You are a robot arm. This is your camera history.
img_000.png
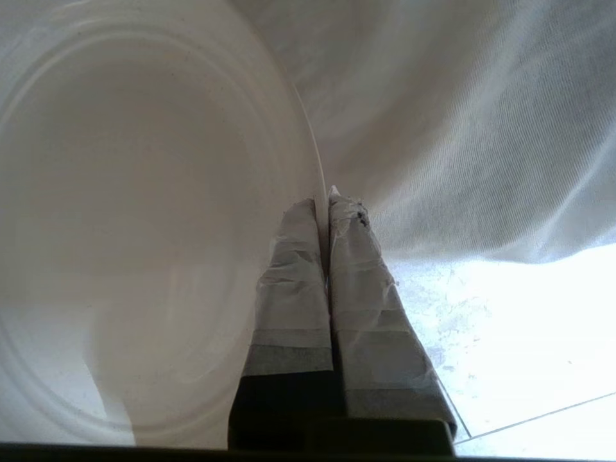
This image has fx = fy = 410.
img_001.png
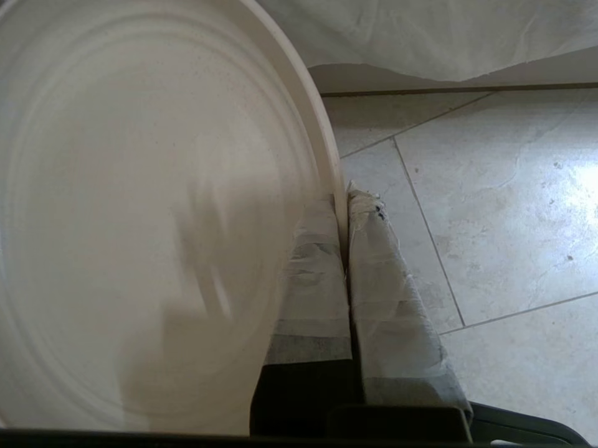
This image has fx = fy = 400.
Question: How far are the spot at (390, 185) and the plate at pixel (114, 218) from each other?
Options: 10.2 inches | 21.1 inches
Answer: 21.1 inches

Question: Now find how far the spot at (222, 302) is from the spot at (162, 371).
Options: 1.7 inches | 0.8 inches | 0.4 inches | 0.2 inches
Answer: 1.7 inches

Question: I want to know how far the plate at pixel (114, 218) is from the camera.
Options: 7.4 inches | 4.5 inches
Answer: 7.4 inches

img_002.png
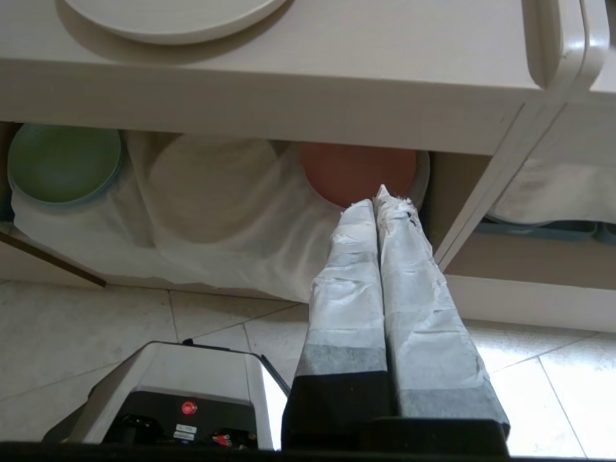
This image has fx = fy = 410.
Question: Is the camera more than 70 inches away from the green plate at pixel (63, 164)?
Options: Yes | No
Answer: No

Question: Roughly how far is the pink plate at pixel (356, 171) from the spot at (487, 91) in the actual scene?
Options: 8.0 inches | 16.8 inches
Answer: 16.8 inches

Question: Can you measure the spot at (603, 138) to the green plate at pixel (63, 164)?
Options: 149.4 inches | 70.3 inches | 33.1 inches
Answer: 33.1 inches

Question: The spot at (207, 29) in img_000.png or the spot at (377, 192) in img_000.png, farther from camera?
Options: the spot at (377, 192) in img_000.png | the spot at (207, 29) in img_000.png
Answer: the spot at (377, 192) in img_000.png

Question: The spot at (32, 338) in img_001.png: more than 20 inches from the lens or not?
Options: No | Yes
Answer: No

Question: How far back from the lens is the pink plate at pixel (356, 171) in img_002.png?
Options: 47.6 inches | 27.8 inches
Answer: 27.8 inches

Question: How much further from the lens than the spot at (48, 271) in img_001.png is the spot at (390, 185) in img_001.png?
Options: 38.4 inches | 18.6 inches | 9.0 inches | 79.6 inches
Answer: 18.6 inches

